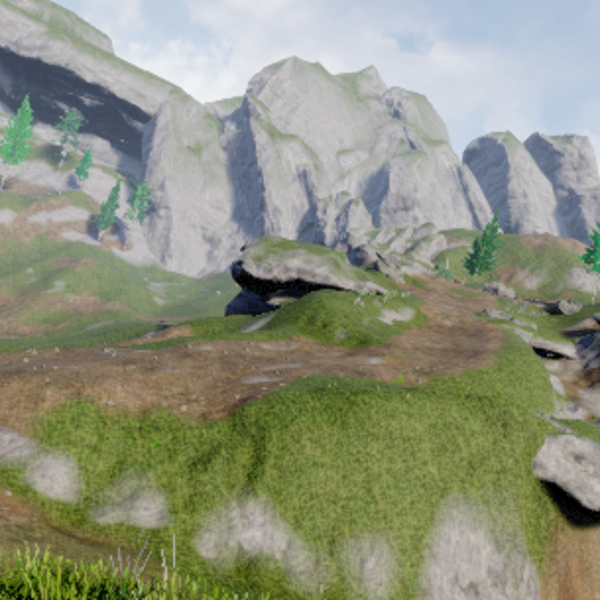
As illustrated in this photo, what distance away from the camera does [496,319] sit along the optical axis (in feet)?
156

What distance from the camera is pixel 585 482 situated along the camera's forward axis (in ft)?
75.8

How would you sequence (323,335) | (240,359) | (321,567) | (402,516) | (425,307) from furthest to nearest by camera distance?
(425,307), (323,335), (240,359), (402,516), (321,567)

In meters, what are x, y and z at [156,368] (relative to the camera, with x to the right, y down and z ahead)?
(-6.24, 2.86, 27.96)

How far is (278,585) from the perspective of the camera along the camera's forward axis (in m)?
19.5

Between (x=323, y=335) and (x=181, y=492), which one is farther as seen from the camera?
(x=323, y=335)

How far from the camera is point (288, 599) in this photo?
19.1 meters

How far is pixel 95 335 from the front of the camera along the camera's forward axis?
226ft

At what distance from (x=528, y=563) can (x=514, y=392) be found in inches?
430

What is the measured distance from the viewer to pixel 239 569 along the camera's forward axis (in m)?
19.7

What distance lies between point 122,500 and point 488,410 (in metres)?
13.7

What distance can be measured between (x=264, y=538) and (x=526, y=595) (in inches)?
367

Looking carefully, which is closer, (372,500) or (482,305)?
(372,500)

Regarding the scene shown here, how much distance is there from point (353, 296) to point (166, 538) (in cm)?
2728

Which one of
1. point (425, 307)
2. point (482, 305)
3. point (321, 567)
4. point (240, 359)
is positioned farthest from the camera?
point (482, 305)

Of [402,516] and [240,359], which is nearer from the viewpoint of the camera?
[402,516]

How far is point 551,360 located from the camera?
47.5m

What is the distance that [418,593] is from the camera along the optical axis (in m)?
20.6

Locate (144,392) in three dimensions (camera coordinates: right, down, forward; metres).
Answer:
(-6.03, 3.47, 25.02)

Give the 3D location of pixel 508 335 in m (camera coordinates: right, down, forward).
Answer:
(14.13, 2.19, 42.57)

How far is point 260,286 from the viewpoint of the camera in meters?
52.9

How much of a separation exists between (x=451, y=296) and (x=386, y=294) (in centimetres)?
1447

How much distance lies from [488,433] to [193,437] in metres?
10.9
